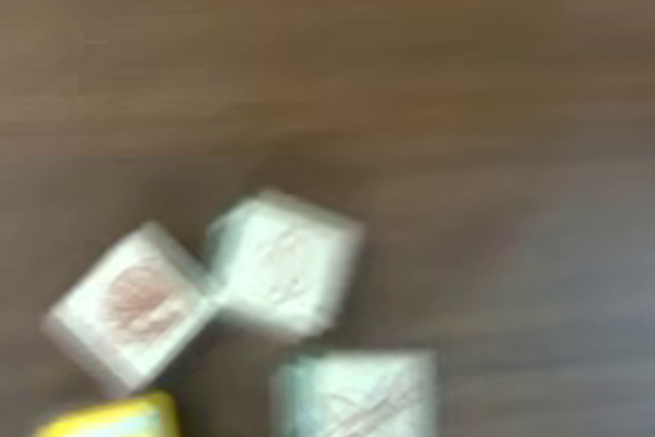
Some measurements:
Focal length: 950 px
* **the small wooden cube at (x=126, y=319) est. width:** 3.1cm
